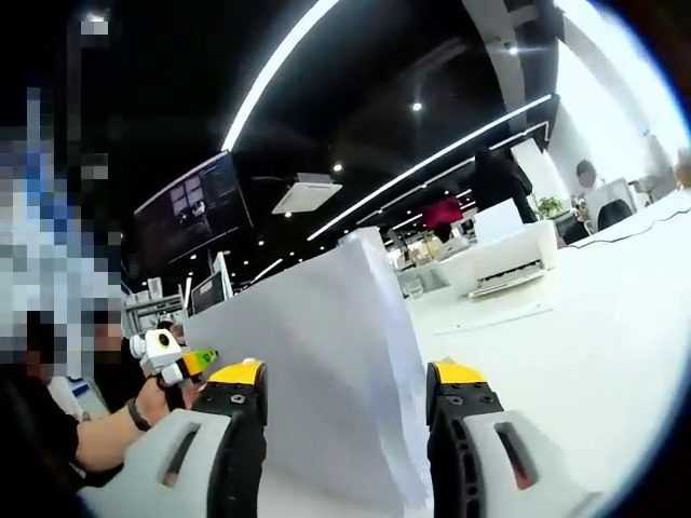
The camera sees pixel (285, 89) at a depth of 1.79 m.
From the viewpoint of this photo, pixel (296, 72) is 1.62 m away.
The front-to-back separation from pixel (199, 205) back to pixel (336, 139) is 2.14 m.
Pixel (365, 71) lies at roughly 1.83 m from the camera.
The distance between the lens and pixel (485, 139) is 3.78 m.
The distance separating pixel (485, 139) and pixel (336, 139) is roughly 3.45 m.
